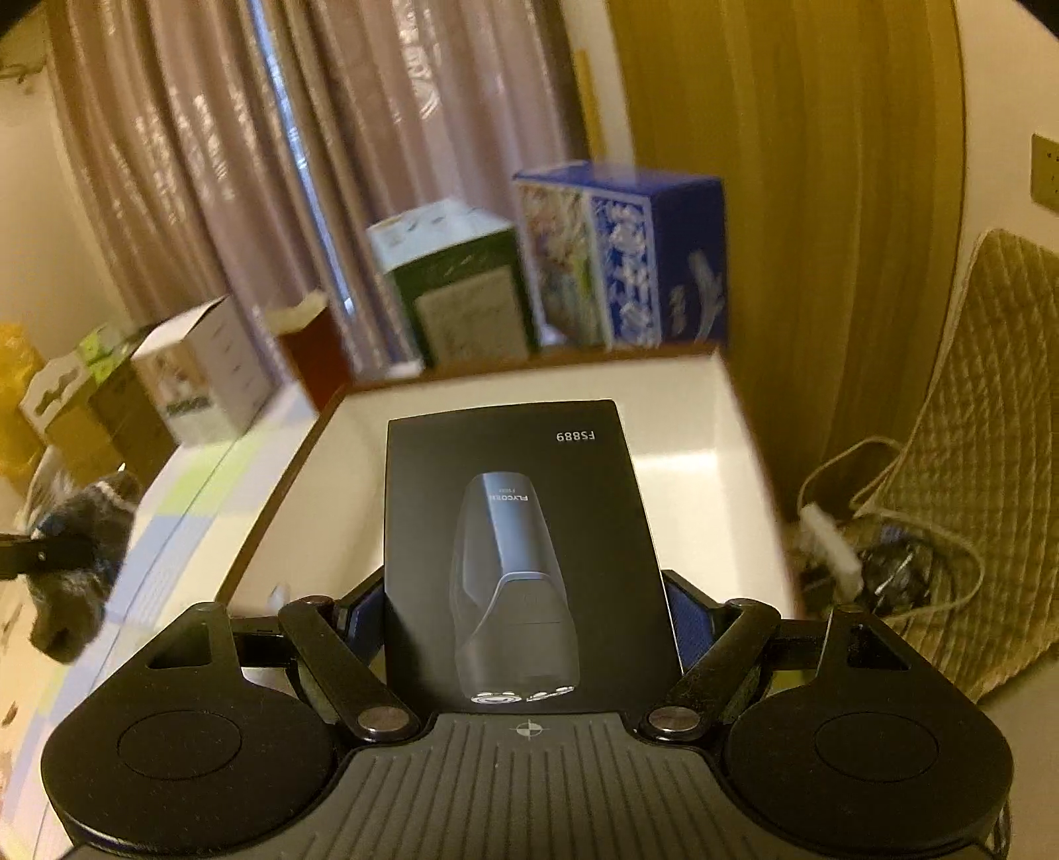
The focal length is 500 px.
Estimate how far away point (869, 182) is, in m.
0.45
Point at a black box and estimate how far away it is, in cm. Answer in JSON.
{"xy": [527, 595], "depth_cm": 11.1}
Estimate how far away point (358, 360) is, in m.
1.59
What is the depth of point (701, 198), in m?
0.38
